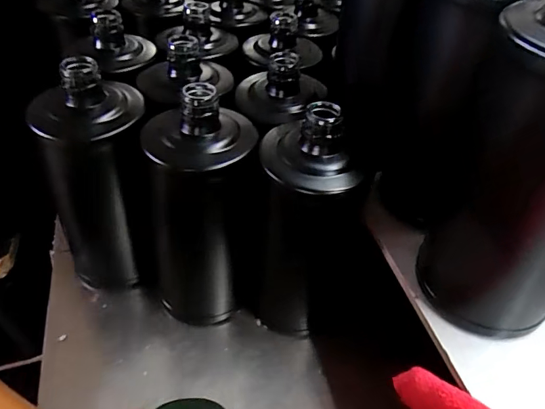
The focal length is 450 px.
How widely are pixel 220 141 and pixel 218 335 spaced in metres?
0.17

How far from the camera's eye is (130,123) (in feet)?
1.02

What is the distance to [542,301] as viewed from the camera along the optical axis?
243mm

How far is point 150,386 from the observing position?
346 millimetres

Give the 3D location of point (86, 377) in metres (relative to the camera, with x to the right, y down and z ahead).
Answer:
(-0.141, 0.129, 0.350)

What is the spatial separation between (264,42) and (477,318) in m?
0.30

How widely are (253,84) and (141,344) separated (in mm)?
230

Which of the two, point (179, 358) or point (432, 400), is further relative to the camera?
point (179, 358)

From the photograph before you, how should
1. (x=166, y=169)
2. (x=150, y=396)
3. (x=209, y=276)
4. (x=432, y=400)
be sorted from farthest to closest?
(x=209, y=276)
(x=150, y=396)
(x=166, y=169)
(x=432, y=400)

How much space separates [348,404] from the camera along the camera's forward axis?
0.35m

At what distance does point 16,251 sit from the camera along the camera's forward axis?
556 millimetres

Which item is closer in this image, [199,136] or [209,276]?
[199,136]

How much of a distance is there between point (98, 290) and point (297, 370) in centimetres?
19.0

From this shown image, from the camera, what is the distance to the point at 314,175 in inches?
10.95

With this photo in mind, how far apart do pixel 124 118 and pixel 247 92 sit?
99mm

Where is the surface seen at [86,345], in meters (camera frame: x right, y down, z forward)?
(-0.150, 0.113, 0.371)

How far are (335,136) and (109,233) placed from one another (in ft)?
0.68

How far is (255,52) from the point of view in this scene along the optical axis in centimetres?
41.5

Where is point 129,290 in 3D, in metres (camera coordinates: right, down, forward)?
(-0.129, 0.077, 0.413)

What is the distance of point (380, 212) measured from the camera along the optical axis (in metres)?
0.33

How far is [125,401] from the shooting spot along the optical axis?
1.102 feet

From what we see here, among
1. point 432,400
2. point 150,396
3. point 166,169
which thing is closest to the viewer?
point 432,400

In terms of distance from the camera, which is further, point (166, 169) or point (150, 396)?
point (150, 396)
